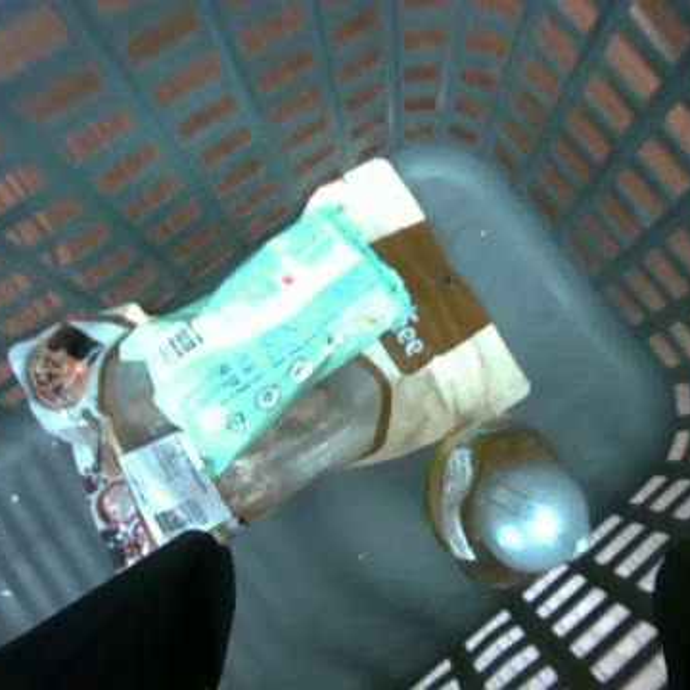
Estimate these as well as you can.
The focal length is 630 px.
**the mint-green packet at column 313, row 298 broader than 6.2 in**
no

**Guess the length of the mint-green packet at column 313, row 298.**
5 in

